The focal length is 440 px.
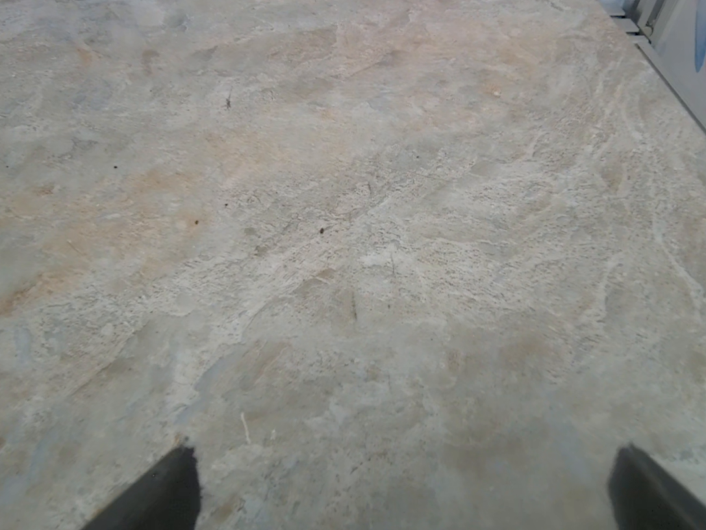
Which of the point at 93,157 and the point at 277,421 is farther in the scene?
the point at 93,157

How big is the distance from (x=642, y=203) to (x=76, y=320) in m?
0.284

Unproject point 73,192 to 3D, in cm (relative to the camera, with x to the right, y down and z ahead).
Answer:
(-14.2, -3.7, 24.7)

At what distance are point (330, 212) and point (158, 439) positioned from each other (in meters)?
0.116

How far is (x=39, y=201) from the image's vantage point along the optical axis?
244mm

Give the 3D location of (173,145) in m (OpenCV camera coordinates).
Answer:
(-0.101, -0.066, 0.265)

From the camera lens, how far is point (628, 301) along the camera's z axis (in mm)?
195

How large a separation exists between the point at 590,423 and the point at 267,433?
0.410 ft

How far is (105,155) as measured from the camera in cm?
26.2

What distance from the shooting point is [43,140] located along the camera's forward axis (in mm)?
271

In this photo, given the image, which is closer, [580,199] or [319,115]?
[580,199]

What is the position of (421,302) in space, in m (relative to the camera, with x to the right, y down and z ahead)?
(0.032, 0.015, 0.202)

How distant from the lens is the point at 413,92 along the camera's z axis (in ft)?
0.943

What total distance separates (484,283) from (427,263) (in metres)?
0.029

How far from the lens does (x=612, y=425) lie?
0.168 meters

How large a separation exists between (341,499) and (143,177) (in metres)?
0.185

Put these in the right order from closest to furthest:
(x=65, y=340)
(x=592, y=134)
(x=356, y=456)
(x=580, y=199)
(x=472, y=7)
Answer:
1. (x=356, y=456)
2. (x=65, y=340)
3. (x=580, y=199)
4. (x=592, y=134)
5. (x=472, y=7)

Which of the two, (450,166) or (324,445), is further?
(450,166)

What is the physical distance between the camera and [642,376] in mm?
177

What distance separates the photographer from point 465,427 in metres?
0.172

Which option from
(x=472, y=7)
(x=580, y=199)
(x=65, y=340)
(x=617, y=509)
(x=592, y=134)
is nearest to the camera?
(x=617, y=509)

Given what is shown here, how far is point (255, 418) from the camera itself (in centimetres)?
17.9

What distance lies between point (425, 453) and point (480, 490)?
0.074ft
